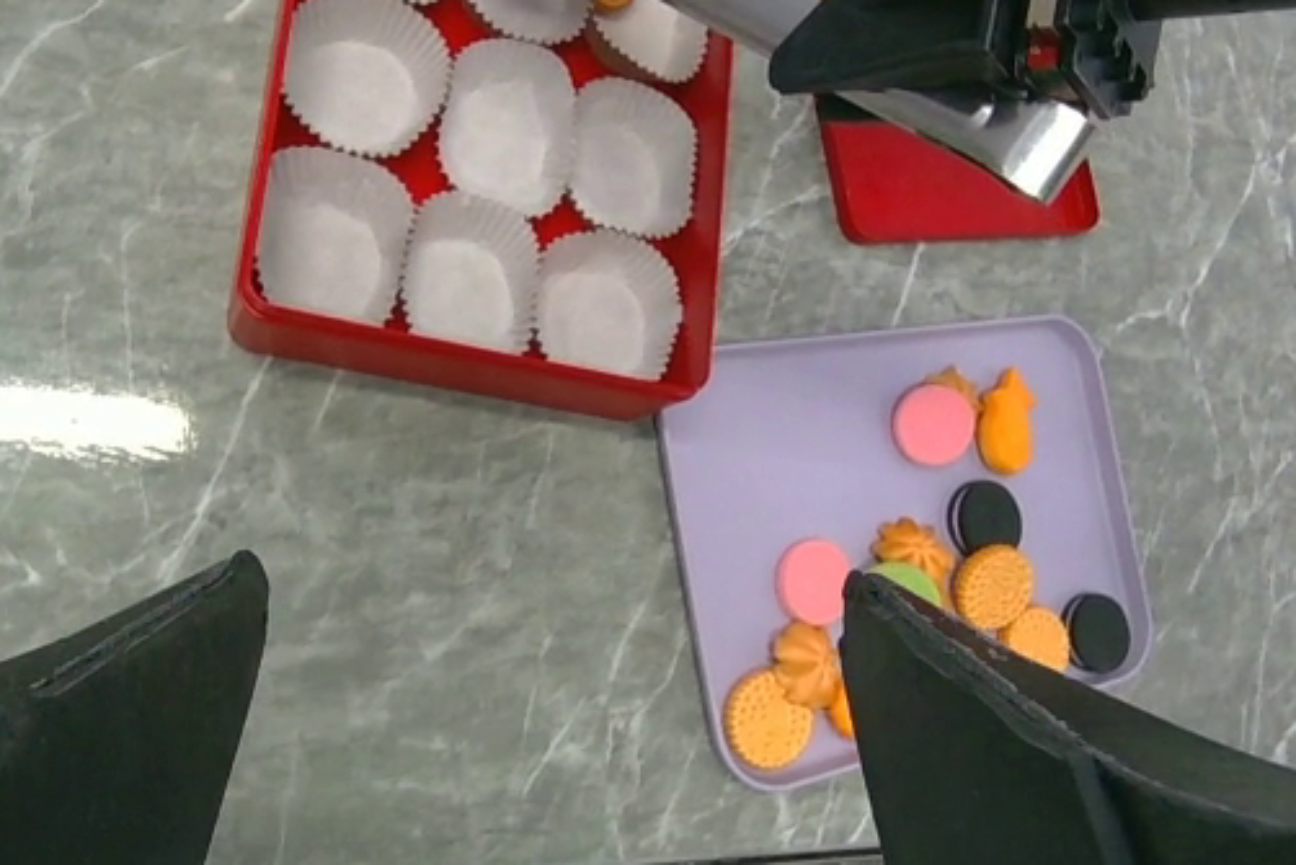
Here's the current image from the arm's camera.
Q1. Which side of the frame should the arm head for if it wants to avoid the red box seen at (264, 326): left or right?
A1. Right.

Q2. Relative to the red box seen at (264, 326), is steering to the right a move away from or toward it?
A2. Away from.

